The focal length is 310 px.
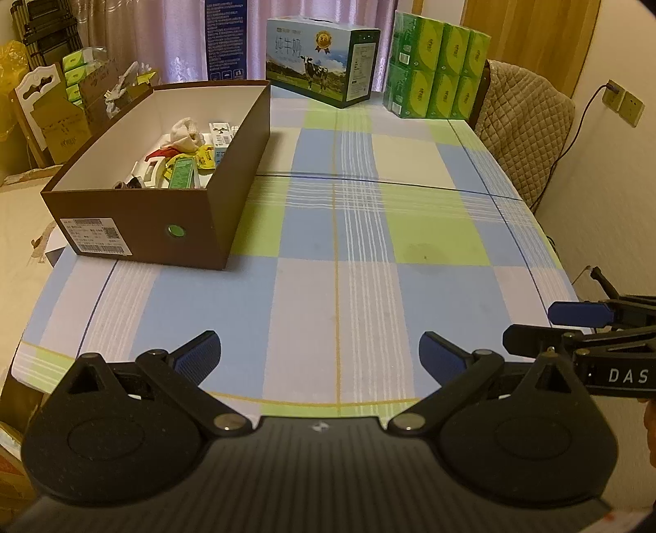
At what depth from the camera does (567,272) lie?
0.826 meters

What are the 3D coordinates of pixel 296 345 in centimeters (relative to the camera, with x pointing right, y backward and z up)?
(-2.5, -30.0, -8.7)

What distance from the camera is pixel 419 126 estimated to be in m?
0.656

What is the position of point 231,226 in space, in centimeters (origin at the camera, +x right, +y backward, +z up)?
(-11.0, -36.3, 4.0)

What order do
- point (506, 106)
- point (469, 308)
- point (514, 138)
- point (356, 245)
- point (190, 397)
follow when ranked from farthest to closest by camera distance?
point (514, 138) → point (506, 106) → point (356, 245) → point (469, 308) → point (190, 397)

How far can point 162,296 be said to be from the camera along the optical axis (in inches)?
12.64

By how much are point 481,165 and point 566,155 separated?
599mm

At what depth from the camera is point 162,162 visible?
1.479 ft

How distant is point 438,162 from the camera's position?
0.558m

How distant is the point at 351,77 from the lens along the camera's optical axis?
62.5cm

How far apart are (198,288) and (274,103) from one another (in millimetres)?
536

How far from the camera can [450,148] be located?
604 millimetres

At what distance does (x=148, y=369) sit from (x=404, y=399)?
25.4 cm

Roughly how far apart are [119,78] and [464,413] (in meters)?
1.741

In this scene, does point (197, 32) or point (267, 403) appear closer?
point (267, 403)

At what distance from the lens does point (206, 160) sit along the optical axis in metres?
0.490

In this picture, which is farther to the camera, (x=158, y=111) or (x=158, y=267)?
(x=158, y=111)

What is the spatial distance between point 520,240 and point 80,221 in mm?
645

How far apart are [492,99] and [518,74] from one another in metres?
0.133

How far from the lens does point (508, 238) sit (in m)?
0.433

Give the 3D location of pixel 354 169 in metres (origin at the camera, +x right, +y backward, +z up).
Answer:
(0.058, -0.509, 0.154)

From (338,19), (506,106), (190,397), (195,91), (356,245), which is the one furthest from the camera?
(338,19)

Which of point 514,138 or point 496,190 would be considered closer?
point 496,190
